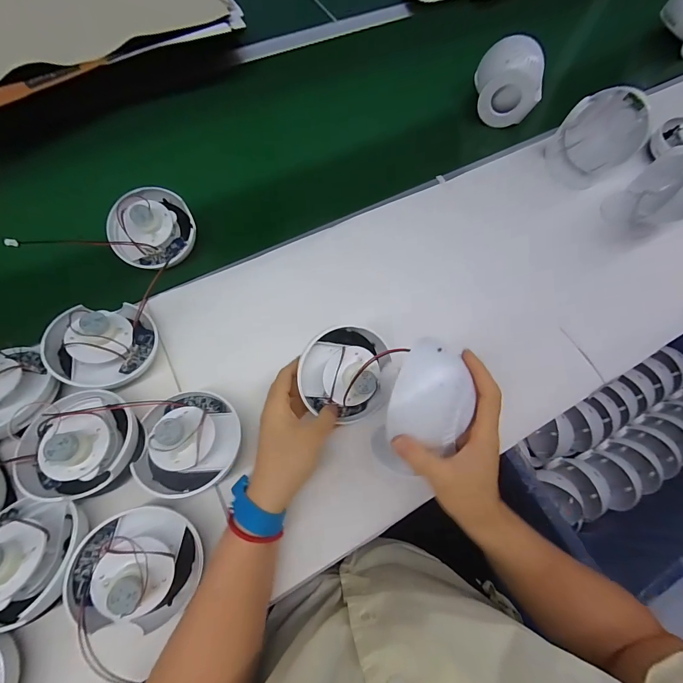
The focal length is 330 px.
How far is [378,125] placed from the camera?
75.5cm

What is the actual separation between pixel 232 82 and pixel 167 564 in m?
0.826

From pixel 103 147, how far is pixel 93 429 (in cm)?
51.3

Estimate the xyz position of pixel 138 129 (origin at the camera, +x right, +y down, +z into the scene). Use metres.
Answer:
(-0.371, -0.387, 0.608)

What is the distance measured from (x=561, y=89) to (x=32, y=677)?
1.773 m

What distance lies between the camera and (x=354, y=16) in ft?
2.248

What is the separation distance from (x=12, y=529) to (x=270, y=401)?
25.5 cm

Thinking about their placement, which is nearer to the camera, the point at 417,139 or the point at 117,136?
the point at 117,136

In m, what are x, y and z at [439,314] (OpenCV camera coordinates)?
(0.163, -0.045, 0.556)

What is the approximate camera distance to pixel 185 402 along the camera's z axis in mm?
368

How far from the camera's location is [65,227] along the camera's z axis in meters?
0.561

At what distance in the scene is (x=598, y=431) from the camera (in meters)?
0.659

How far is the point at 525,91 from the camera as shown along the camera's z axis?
54.3 centimetres

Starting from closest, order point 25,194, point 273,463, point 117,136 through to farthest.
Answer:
point 273,463 → point 25,194 → point 117,136

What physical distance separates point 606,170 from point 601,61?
0.923 metres

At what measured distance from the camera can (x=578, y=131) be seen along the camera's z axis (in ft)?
1.731

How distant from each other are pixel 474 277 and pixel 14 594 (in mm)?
647

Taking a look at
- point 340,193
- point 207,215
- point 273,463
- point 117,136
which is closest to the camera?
point 273,463

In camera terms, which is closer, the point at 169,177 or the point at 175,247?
the point at 175,247

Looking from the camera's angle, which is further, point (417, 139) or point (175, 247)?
point (417, 139)

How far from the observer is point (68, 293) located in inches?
20.98

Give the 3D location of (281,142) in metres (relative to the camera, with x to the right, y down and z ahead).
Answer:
(-0.139, -0.464, 0.775)

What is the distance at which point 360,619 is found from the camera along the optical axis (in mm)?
254
